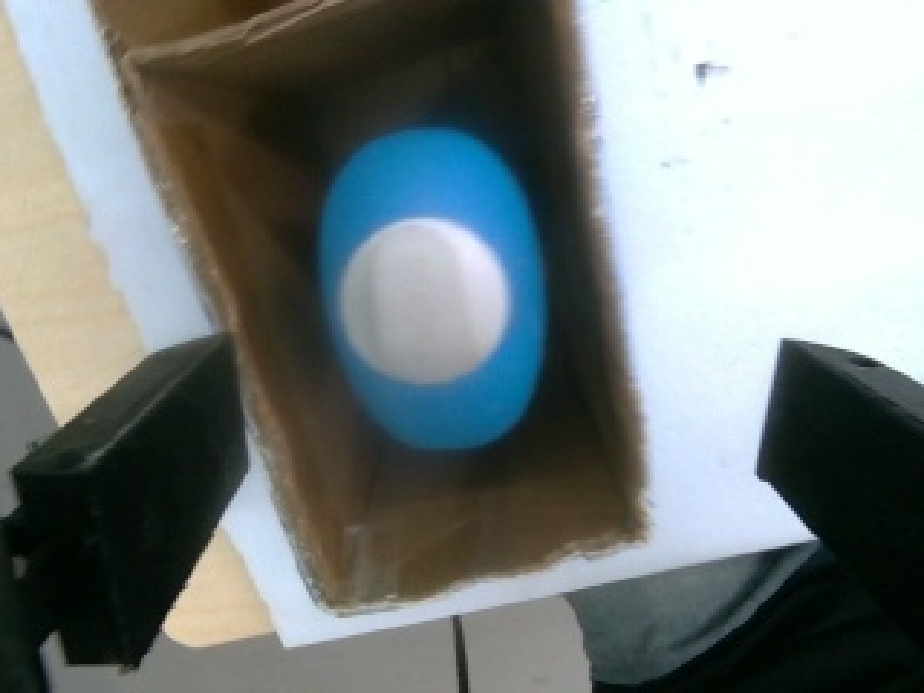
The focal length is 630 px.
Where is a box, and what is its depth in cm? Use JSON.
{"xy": [509, 521], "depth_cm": 19.2}
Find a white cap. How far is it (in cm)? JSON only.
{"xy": [423, 301], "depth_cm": 12.2}
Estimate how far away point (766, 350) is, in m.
0.317
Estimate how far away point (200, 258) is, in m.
0.149
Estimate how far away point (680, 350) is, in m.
0.319
